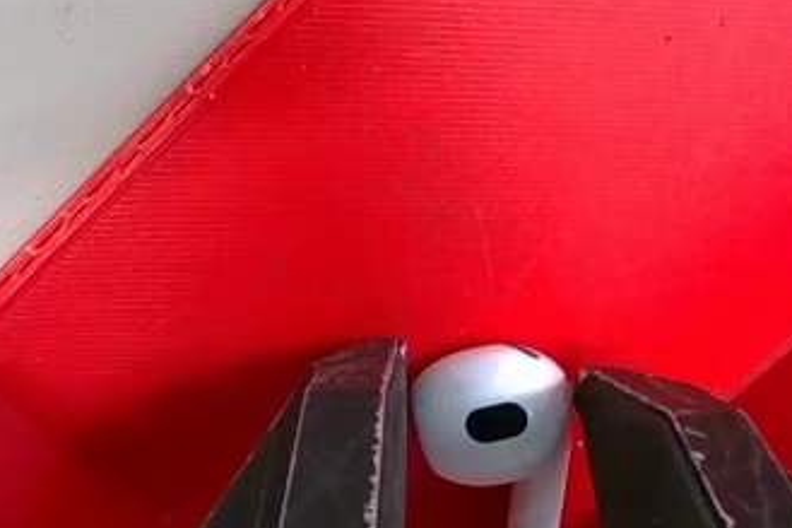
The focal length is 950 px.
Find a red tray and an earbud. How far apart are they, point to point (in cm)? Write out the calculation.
Red tray: pixel (615, 95), depth ≈ 9.8 cm
Earbud: pixel (492, 406), depth ≈ 9.7 cm
Offset across the image ≈ 3.4 cm
Depth offset = 9.8 - 9.7 = 0.1 cm
Distance = sqrt(offset across the image^2 + depth offset^2) = sqrt(3.4^2 + 0.1^2) = 3.4 cm
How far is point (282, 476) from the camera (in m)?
0.072
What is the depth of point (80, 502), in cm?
9.7
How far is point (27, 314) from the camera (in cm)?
9.5
